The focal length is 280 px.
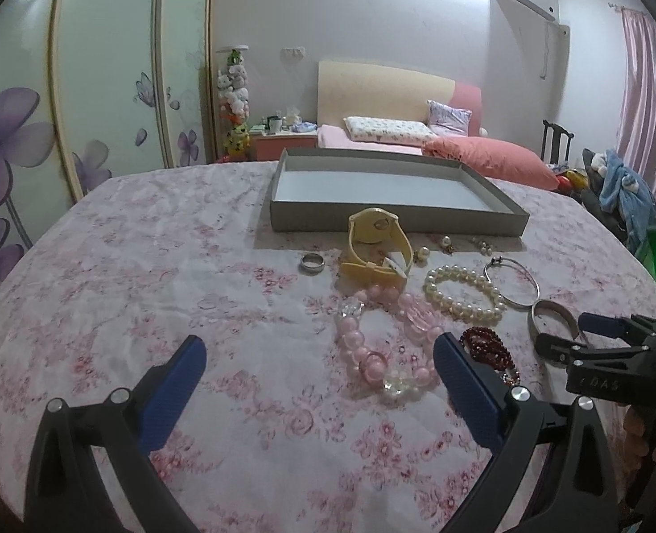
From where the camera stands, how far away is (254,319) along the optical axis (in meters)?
0.19

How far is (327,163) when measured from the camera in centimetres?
42.4

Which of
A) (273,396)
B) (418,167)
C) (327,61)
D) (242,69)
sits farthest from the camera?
(327,61)

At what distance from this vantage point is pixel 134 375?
0.14 metres

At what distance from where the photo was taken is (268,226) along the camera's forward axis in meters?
0.29

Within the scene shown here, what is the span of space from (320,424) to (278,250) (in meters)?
0.16

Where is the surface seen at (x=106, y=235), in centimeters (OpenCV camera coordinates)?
(-28.4, -3.9, 26.5)

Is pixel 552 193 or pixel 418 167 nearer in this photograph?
pixel 418 167

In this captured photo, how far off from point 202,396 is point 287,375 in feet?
0.18

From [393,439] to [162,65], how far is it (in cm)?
168.4

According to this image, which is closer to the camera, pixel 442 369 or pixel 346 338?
pixel 442 369

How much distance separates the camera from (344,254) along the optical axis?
25.5 centimetres

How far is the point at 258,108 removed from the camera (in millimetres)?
1914

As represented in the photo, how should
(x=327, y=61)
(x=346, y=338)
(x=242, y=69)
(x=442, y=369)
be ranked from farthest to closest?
(x=327, y=61), (x=242, y=69), (x=346, y=338), (x=442, y=369)

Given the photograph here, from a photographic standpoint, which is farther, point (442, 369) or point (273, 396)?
point (273, 396)

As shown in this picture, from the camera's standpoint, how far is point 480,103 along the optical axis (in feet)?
6.15

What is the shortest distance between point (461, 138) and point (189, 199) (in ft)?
4.71

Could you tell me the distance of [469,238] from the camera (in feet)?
0.95

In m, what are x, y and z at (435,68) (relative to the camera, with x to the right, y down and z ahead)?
(0.929, -1.687, 1.758)

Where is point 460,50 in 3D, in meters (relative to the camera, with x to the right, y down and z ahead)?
(1.178, -1.883, 1.632)

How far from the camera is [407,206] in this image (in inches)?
10.54

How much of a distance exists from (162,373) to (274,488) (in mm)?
86

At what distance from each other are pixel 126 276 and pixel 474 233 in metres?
0.38
